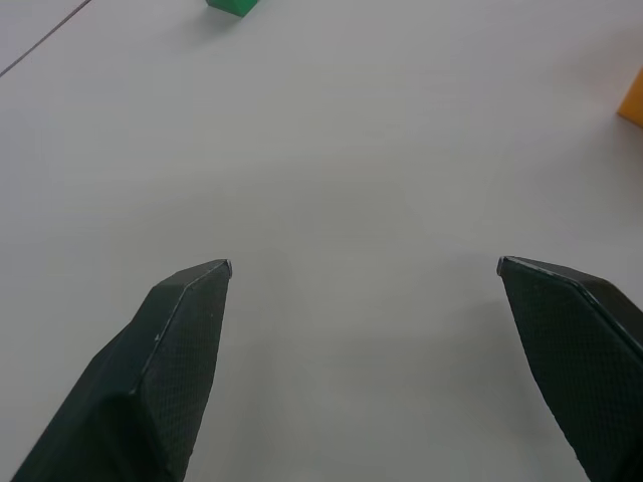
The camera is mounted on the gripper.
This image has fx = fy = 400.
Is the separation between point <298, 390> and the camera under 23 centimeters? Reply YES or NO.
YES
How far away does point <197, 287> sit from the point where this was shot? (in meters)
0.077 meters
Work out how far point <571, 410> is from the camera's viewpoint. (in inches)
2.8 inches
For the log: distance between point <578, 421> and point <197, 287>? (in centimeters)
7.4 centimeters
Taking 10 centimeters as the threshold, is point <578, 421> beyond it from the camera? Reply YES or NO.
NO
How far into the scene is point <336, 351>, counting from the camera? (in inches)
4.1 inches
